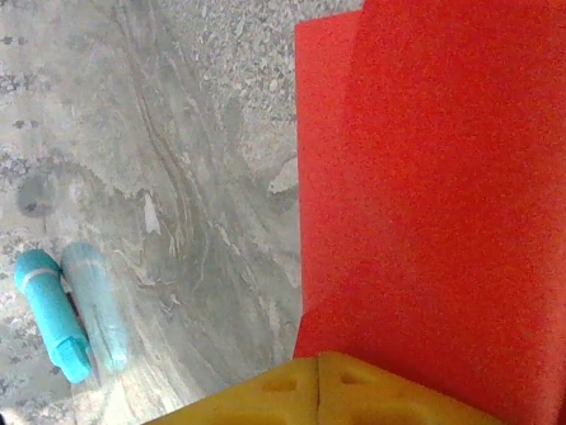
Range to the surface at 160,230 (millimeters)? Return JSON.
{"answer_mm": 205}
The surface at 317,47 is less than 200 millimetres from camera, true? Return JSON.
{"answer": true}
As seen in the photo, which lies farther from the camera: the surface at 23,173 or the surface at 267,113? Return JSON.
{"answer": "surface at 23,173"}
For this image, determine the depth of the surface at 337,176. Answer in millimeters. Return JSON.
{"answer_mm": 89}
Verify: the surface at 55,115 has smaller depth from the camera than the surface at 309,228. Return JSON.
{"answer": false}
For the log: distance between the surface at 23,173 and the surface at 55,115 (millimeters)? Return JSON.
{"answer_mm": 296}
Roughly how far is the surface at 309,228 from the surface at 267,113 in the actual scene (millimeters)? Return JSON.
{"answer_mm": 30}
